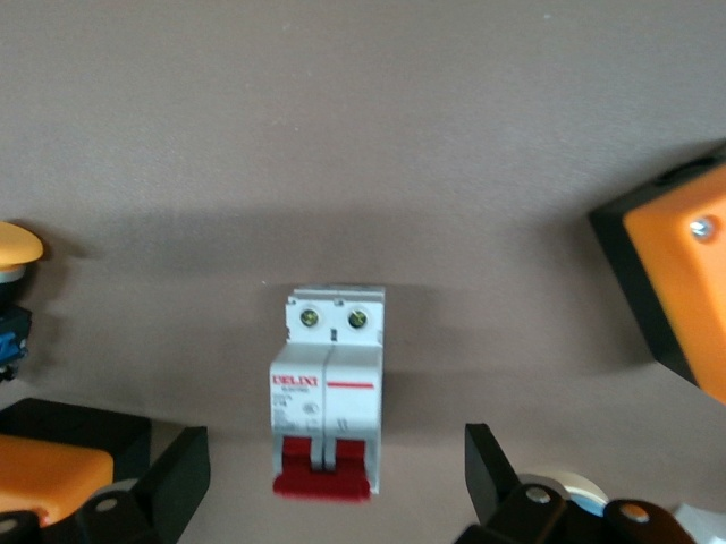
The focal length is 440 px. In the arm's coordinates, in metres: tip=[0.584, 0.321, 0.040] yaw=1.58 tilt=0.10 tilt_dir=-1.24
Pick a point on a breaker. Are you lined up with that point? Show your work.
Breaker: pixel (326, 374)
Going straight down, the gripper lands at: (336, 433)
Offset right in the image ≈ -0.001 m
Offset up in the image ≈ 0.030 m
Image right, in the arm's axes = (cos(yaw), sin(yaw)) = (cos(1.58), sin(1.58)) = (-0.009, 1.000)
Image up, in the arm's axes = (-sin(yaw), cos(yaw)) = (-1.000, -0.009)
Move = offset right × image right + offset up × image up = -0.001 × (-0.009, 1.000) + 0.030 × (-1.000, -0.009) = (-0.030, -0.001) m
New position = tip + move = (0.584, 0.321) + (-0.030, -0.001) = (0.554, 0.320) m
Distance to move = √((-0.030)² + (-0.001)²) = 0.030 m
Lined up (within 0.02 m)? 0.030 ≥ 0.02, so no
